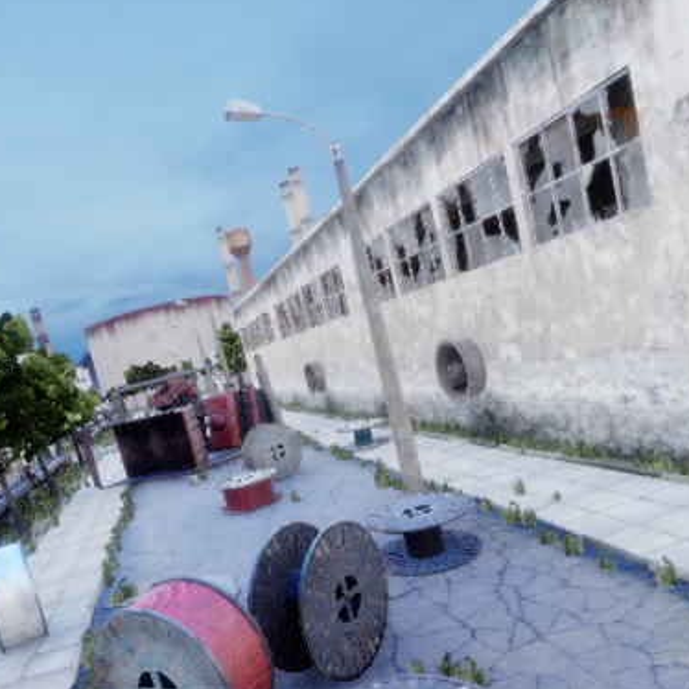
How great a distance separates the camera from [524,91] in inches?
609

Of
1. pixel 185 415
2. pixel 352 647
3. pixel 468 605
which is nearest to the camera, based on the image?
pixel 352 647

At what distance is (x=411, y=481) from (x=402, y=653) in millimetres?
7281

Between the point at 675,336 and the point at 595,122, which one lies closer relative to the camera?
the point at 675,336

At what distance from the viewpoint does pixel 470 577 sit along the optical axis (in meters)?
9.86

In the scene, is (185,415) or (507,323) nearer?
(507,323)

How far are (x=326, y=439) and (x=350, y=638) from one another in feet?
66.4

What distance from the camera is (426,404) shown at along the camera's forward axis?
944 inches

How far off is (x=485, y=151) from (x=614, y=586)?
12.1 meters

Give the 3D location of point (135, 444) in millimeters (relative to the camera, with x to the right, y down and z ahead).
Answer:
(-10924, 5259, 29120)

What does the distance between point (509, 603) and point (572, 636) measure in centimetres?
126

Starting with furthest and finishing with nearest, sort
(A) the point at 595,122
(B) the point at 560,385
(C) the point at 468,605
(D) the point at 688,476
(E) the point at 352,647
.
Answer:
1. (A) the point at 595,122
2. (B) the point at 560,385
3. (D) the point at 688,476
4. (C) the point at 468,605
5. (E) the point at 352,647

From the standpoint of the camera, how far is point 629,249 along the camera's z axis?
530 inches

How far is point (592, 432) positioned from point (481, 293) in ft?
17.6

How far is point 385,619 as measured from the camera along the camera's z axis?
27.0 feet

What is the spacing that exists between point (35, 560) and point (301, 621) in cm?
1451

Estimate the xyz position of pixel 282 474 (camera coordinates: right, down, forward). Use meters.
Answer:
(-2.30, 4.80, 20.93)

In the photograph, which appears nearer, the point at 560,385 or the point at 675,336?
the point at 675,336

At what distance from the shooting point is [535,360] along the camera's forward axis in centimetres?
1702

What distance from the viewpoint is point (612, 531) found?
10.6 metres

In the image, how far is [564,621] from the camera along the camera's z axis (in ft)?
26.1

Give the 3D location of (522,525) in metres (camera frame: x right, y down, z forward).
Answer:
(3.44, 3.64, 11.73)

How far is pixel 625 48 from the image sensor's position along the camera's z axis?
12.7 metres
